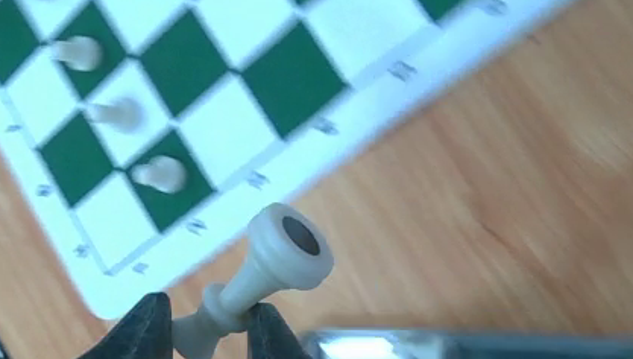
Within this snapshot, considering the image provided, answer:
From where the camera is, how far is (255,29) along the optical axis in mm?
274

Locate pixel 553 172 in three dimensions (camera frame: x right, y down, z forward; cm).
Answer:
(8.2, -0.2, 24.2)

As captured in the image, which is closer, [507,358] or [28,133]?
[507,358]

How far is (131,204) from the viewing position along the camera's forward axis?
0.30 meters

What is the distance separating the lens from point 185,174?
289 mm

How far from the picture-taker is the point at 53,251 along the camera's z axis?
0.32m

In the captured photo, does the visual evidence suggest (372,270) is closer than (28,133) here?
Yes

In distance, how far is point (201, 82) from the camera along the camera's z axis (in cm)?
28.4

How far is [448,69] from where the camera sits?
0.25 metres

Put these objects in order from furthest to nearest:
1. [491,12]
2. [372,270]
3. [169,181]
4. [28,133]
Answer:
[28,133]
[169,181]
[372,270]
[491,12]

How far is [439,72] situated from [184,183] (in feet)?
0.39

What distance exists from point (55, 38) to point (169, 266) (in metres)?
0.12

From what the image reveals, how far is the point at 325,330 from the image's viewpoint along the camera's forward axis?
27.1cm

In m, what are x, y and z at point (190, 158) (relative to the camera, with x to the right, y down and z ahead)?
(-0.056, -0.009, 0.288)

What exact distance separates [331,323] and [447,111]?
9.6 cm

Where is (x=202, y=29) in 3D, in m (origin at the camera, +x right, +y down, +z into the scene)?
(-0.049, -0.064, 0.282)

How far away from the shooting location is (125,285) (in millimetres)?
304

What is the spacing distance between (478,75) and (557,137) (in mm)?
35

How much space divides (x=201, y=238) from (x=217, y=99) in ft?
0.20

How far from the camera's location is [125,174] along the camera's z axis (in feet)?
0.98

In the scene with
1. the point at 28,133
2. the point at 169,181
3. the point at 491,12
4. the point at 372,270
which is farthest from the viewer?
the point at 28,133

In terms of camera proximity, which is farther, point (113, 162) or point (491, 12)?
point (113, 162)

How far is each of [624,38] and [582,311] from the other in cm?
9.3
